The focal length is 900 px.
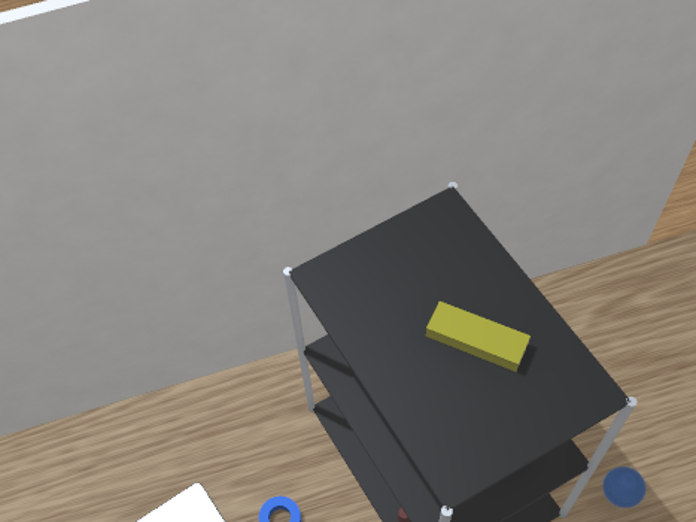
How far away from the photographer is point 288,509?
126.7cm

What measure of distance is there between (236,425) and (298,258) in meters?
0.47

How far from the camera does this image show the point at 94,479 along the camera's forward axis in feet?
4.32

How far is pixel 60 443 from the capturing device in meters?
1.35

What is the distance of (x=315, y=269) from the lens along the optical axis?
40.50 inches

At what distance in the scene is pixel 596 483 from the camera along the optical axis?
1295mm

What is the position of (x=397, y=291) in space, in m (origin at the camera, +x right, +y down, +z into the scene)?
(0.054, 0.034, 1.010)

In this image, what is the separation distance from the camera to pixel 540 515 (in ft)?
4.15

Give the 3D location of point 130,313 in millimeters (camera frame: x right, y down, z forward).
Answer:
(-418, 102, 1712)

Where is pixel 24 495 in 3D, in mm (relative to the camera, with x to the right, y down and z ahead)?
(-483, 350, 1307)

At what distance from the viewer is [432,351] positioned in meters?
0.97

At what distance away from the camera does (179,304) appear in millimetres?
1741

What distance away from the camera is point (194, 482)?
51.62 inches
